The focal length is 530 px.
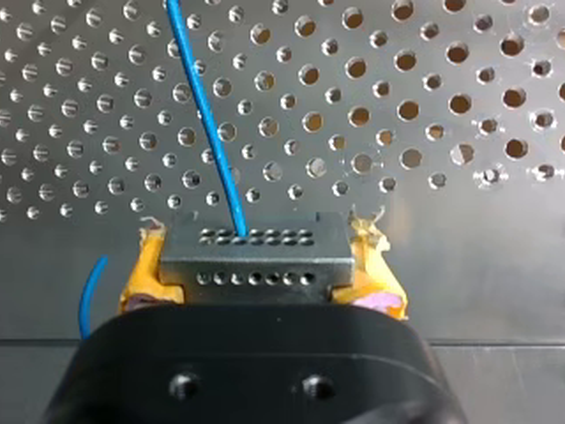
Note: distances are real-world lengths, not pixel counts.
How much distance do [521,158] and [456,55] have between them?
0.05 m

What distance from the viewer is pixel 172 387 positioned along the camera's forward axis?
0.237 feet

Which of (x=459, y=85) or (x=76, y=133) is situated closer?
(x=459, y=85)

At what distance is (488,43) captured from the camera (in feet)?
0.70

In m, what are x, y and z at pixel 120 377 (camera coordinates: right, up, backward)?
(-0.023, -0.023, -0.073)

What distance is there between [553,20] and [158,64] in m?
0.17

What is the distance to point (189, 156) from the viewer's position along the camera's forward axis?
24.8 cm

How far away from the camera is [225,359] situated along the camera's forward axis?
76mm

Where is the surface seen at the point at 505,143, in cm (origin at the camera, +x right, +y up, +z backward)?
(8.9, 2.7, -21.8)

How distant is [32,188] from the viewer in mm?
269

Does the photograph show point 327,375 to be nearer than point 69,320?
Yes

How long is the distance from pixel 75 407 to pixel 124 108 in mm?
203

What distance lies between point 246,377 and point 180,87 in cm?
19.4

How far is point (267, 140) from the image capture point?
0.24 meters

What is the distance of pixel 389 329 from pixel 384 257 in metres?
0.15

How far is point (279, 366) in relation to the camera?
7.6 cm

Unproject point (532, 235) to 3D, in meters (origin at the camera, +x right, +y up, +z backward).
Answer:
(0.100, -0.010, -0.219)

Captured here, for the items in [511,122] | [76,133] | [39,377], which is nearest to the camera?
[511,122]

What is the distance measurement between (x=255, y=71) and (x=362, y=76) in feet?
0.16

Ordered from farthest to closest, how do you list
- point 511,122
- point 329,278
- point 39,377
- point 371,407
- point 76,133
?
point 39,377 > point 76,133 > point 511,122 > point 329,278 > point 371,407

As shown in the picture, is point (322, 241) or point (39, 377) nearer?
point (322, 241)

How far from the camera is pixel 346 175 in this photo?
0.764 ft

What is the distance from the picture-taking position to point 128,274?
26.2 centimetres
